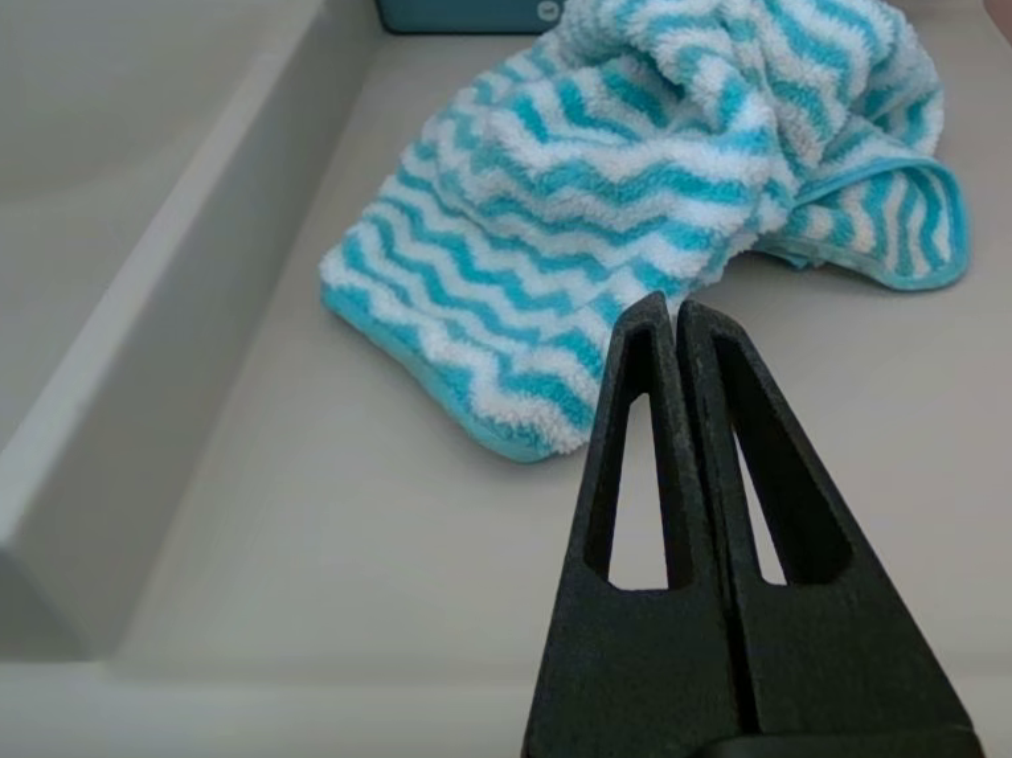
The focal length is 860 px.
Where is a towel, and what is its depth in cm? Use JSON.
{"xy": [707, 127], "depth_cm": 27.1}
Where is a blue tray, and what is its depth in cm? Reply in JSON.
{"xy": [431, 5], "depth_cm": 45.2}
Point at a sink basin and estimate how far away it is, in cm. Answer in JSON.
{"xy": [54, 121], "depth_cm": 42.8}
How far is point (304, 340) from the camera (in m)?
0.319
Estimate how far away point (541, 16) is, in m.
0.454
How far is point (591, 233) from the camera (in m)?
0.283
